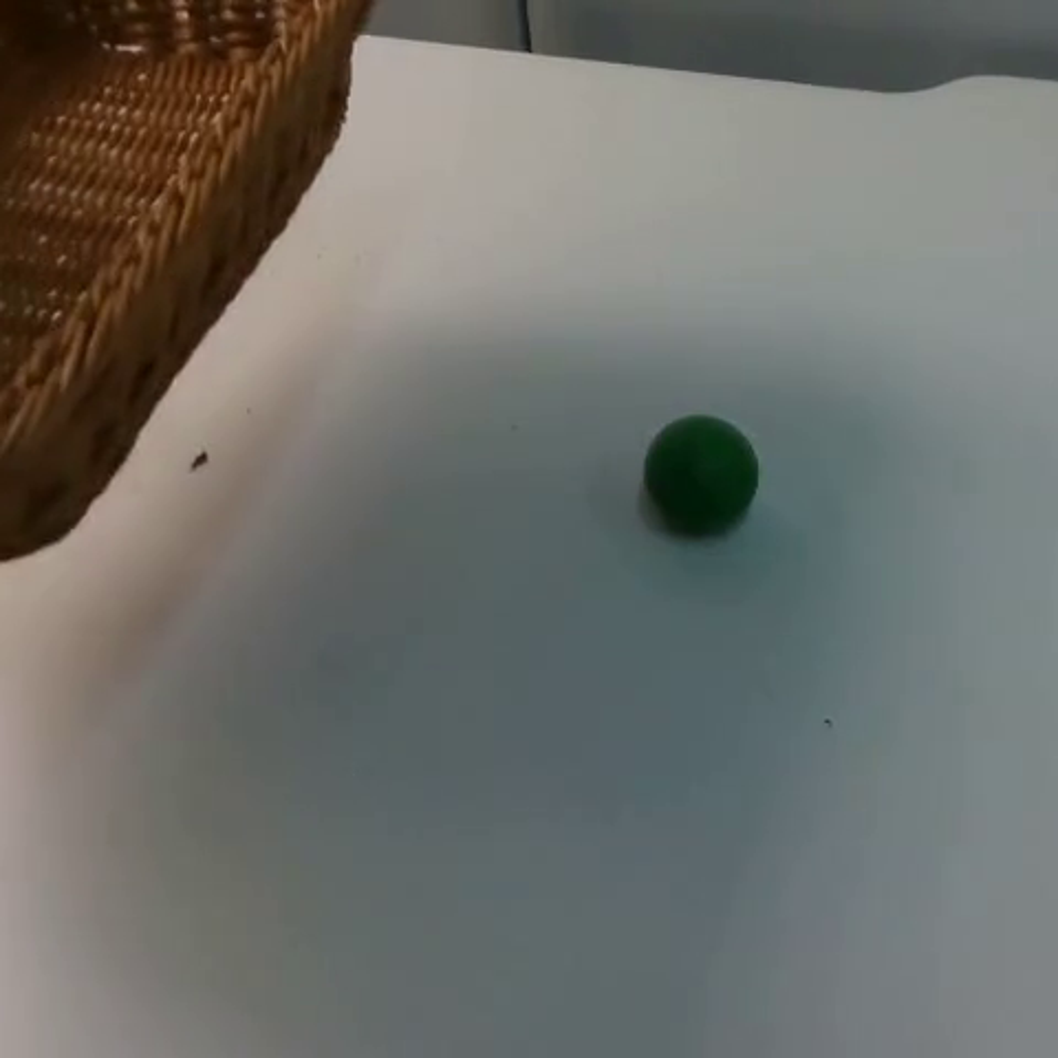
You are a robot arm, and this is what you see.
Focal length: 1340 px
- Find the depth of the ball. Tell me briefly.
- Looks like 0.49m.
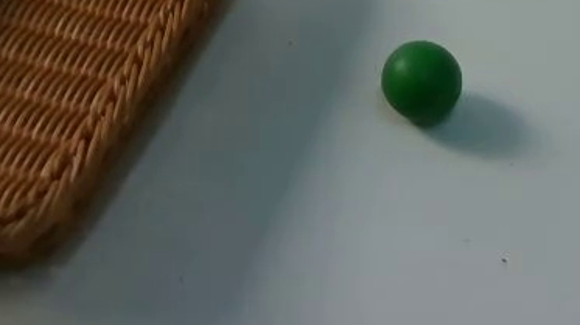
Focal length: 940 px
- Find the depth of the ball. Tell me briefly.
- Looks like 0.49m.
